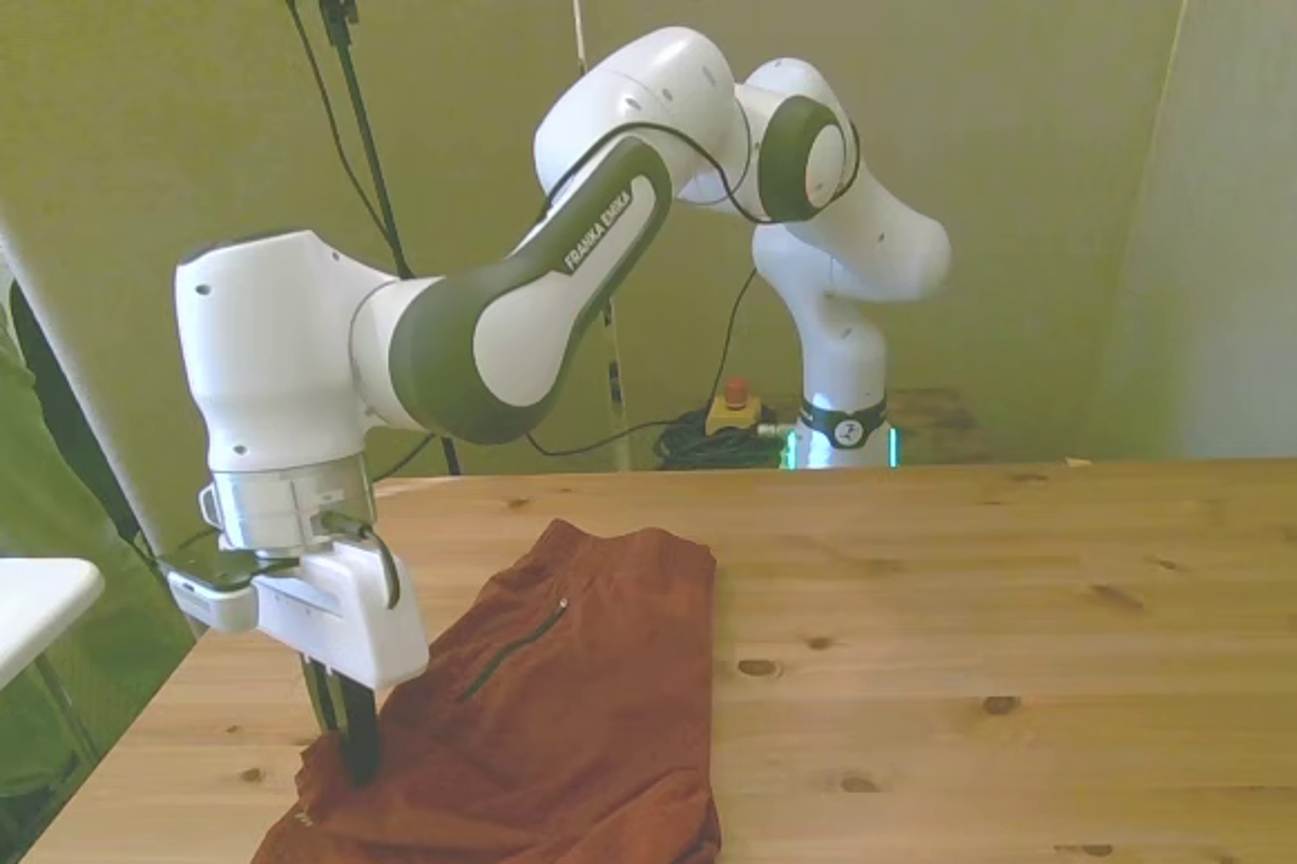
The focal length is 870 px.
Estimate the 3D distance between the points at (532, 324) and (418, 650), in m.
0.199
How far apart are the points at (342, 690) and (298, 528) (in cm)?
11.2
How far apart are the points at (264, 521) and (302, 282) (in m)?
0.136
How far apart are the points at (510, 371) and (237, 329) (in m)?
0.144
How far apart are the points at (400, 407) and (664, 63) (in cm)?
34.1
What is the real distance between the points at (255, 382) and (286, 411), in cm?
2.2
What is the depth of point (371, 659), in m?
0.481
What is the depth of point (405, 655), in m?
0.494
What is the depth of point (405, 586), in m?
0.493
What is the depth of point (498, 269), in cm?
49.5
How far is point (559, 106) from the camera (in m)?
0.625
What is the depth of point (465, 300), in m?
0.475
